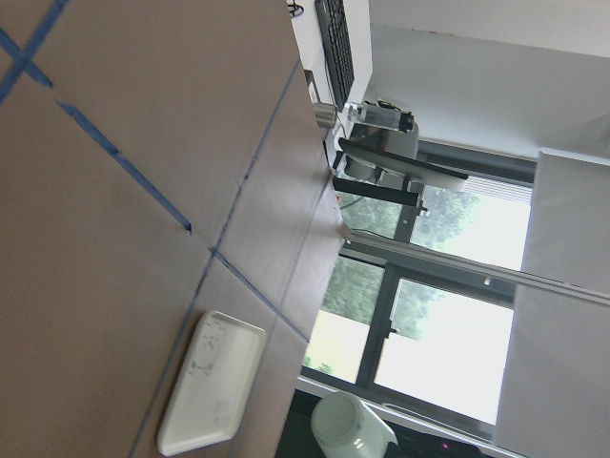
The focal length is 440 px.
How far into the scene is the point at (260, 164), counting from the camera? 782 mm.
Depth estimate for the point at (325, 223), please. 1288 mm.
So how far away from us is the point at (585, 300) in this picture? 1290 mm.
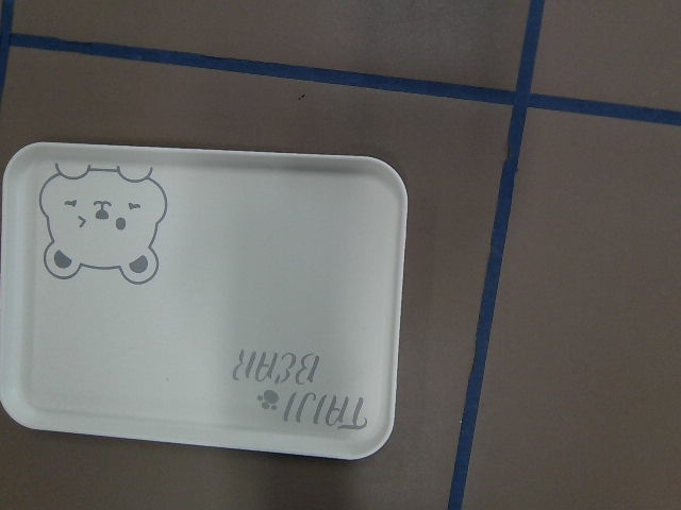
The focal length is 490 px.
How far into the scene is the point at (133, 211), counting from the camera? 379 mm.
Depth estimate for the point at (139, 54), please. 377 mm.
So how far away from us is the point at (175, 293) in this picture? 379 mm.
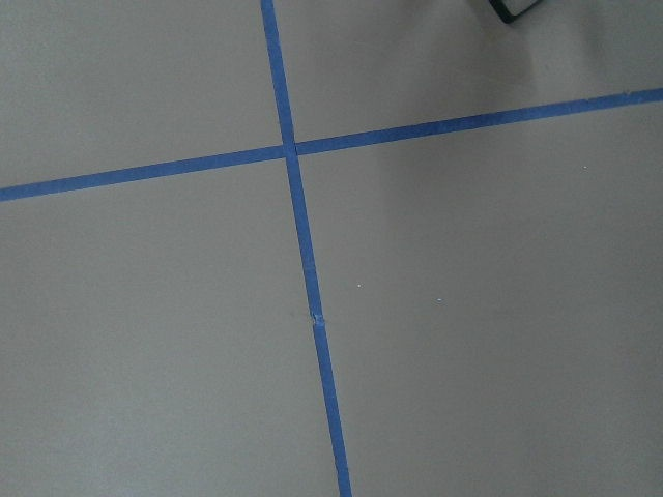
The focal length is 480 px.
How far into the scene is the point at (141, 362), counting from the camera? 386 mm.
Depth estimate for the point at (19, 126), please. 367 mm.
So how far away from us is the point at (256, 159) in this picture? 374 mm.
